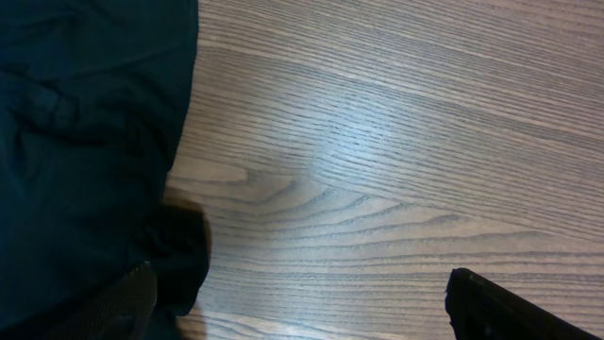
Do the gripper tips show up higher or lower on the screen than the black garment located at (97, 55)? lower
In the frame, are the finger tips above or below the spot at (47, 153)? below
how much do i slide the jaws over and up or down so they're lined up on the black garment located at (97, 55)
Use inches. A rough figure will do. 6 inches left / 2 inches up
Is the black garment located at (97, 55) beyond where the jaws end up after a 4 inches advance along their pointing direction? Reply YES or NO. YES
